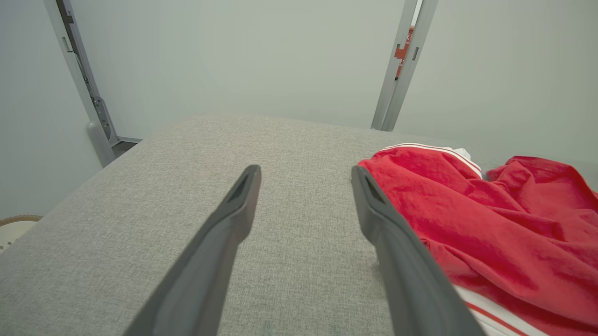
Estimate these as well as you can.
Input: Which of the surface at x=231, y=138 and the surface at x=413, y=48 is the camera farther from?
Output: the surface at x=413, y=48
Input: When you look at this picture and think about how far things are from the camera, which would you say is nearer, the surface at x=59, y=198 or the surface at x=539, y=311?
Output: the surface at x=539, y=311
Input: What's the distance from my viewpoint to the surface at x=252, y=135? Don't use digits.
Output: thirty-eight centimetres
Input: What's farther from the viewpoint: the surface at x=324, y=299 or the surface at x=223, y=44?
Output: the surface at x=223, y=44
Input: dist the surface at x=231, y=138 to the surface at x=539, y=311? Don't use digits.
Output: thirty-nine centimetres
